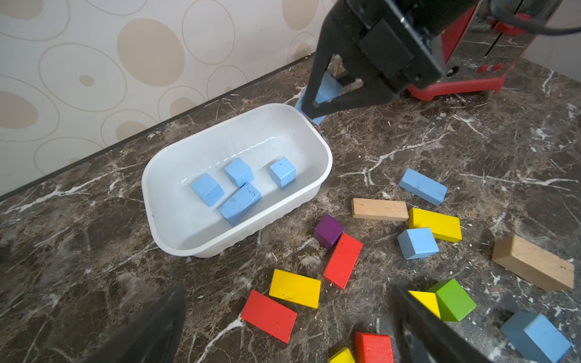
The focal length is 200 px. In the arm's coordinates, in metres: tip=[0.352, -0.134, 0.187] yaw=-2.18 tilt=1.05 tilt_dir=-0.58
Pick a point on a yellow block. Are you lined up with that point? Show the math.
Yellow block: pixel (295, 288)
Going straight down, the gripper lands at: (296, 311)
Error right in the image ≈ 0.000 m
Error up in the image ≈ 0.022 m
Image right, in the arm's axes = (cos(yaw), sin(yaw)) = (cos(-2.18), sin(-2.18)) = (-0.572, -0.820)
Image up, in the arm's axes = (-sin(yaw), cos(yaw)) = (0.820, -0.572)
Move = error right × image right + error up × image up = 0.000 × (-0.572, -0.820) + 0.022 × (0.820, -0.572) = (0.018, -0.013) m
Target = tip + move = (0.352, -0.134) + (0.018, -0.013) = (0.370, -0.147) m
Length of the move = √(0.018² + (-0.013)²) = 0.022 m
Lined up (within 0.02 m)? 0.022 ≥ 0.02, so no
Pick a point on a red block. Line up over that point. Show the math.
Red block: pixel (268, 315)
Going straight down, the gripper lands at: (296, 311)
Error right in the image ≈ -0.031 m
Error up in the image ≈ -0.005 m
Image right, in the arm's axes = (cos(yaw), sin(yaw)) = (cos(-2.18), sin(-2.18)) = (-0.572, -0.820)
Image up, in the arm's axes = (-sin(yaw), cos(yaw)) = (0.820, -0.572)
Move = error right × image right + error up × image up = -0.031 × (-0.572, -0.820) + (-0.005) × (0.820, -0.572) = (0.014, 0.028) m
Target = tip + move = (0.352, -0.134) + (0.014, 0.028) = (0.366, -0.106) m
Length of the move = √(0.014² + 0.028²) = 0.031 m
Lined up before moving (within 0.02 m)? 0.031 ≥ 0.02, so no
